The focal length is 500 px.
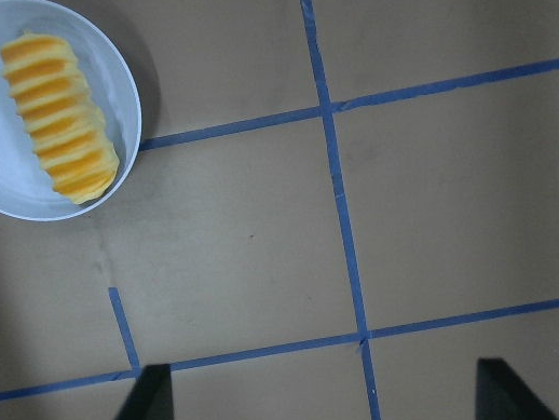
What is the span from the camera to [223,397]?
557 millimetres

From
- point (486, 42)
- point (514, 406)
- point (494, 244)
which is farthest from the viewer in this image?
point (494, 244)

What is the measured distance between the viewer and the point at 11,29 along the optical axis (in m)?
0.445

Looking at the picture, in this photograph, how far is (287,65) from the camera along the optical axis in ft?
1.482

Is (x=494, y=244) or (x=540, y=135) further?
(x=494, y=244)

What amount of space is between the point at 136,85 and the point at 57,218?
14.5 centimetres

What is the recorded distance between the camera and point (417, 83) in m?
0.453

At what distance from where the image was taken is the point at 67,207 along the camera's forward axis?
48.1 cm

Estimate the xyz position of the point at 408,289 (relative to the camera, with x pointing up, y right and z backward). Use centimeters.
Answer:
(-8.2, 13.2, -51.3)

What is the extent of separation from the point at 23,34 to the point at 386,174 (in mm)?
360

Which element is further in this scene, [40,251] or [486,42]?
[40,251]

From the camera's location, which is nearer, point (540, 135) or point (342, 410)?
point (540, 135)

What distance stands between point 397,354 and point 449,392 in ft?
0.246

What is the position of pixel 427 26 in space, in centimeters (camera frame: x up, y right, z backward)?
(16.4, 13.3, -43.8)

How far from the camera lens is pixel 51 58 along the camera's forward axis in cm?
42.0

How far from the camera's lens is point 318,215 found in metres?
0.493

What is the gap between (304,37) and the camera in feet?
1.457

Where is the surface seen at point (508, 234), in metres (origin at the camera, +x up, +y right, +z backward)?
(-0.025, 0.228, -0.493)

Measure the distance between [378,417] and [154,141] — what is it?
381 mm

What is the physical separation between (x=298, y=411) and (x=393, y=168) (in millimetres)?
289

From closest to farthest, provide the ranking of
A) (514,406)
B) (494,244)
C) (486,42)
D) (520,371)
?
(514,406), (486,42), (494,244), (520,371)

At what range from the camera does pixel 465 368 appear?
0.538m

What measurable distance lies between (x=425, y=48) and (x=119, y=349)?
0.435 metres
